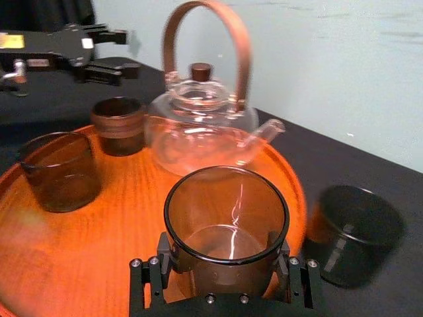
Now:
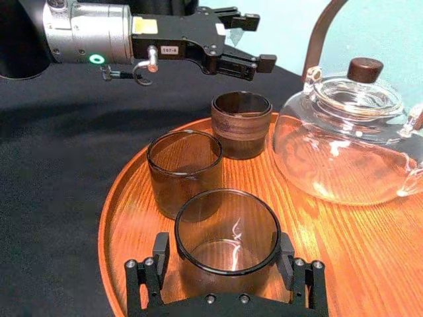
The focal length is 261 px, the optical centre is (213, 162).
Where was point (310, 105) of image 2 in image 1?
[169, 103]
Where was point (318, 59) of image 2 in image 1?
[173, 65]
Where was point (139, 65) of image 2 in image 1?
[5, 76]
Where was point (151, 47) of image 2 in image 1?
[18, 60]
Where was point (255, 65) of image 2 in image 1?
[119, 73]
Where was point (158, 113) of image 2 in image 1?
[46, 125]
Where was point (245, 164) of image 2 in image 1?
[127, 158]
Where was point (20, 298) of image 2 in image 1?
out of view
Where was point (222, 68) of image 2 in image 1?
[92, 77]
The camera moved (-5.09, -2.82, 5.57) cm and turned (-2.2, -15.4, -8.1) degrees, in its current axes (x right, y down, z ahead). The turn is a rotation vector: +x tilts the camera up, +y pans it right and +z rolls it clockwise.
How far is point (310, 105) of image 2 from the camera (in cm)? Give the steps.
Same point in image 1: (169, 103)
Lens distortion: small
Corrected for the turn = (169, 103) rotated by (2.2, 15.4, 8.1) degrees = (249, 92)
Disparity in x = 249 - 310 = -61 px
Pixels from centre = 249 - 213 = 36 px
Depth = (focal length * move right - pixels from centre * move ahead) / disparity = (261 * (-5.09) - 36 * 5.57) / (-61) = (-1328.49 - 200.52) / (-61) = -1529.01 / (-61) = 25.1 cm
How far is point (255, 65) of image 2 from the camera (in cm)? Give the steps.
Same point in image 1: (119, 73)
Lens distortion: small
Corrected for the turn = (119, 73) rotated by (2.2, 15.4, 8.1) degrees = (205, 59)
Disparity in x = 205 - 255 = -50 px
Pixels from centre = 205 - 213 = -8 px
Depth = (focal length * move right - pixels from centre * move ahead) / disparity = (261 * (-5.09) - (-8) * 5.57) / (-50) = (-1328.49 - (-44.56)) / (-50) = -1283.93 / (-50) = 25.7 cm
